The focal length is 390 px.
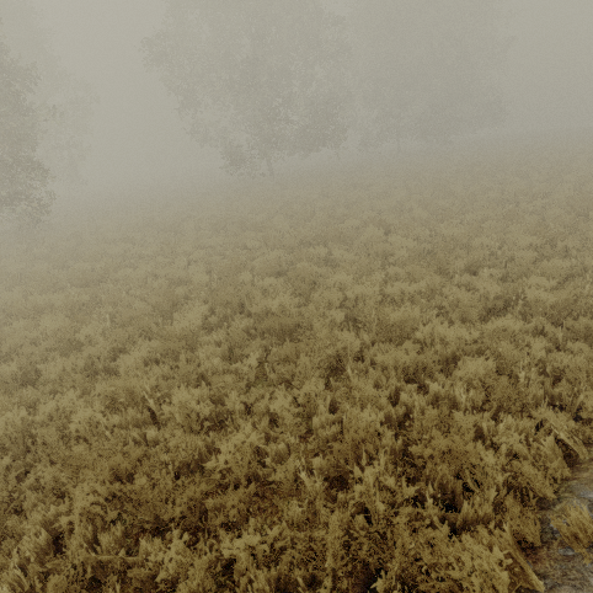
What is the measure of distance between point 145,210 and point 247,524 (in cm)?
2285

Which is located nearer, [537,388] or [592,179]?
[537,388]

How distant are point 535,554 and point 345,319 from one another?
5.08 meters

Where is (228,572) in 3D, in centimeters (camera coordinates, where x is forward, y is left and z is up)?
(333, 60, -245)

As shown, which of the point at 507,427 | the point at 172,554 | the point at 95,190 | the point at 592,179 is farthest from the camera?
the point at 95,190

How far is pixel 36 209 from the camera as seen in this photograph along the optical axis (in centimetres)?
2014

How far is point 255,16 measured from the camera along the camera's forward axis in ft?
92.2

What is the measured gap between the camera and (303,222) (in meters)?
14.8

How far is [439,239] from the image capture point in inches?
433

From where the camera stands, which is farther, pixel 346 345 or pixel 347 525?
pixel 346 345

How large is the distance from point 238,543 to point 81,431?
2821 mm

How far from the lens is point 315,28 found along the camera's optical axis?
30992 mm

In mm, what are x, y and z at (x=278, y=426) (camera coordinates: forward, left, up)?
(5071, 230, -1720)

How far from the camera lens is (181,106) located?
102 feet

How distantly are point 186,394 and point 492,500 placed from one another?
3.59 m

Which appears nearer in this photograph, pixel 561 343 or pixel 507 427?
pixel 507 427

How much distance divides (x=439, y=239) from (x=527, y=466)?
8.42 meters

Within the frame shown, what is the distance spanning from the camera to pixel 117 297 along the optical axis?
9.61 m

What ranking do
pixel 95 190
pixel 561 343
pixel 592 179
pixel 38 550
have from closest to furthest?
pixel 38 550 < pixel 561 343 < pixel 592 179 < pixel 95 190

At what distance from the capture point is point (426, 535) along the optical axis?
9.28ft
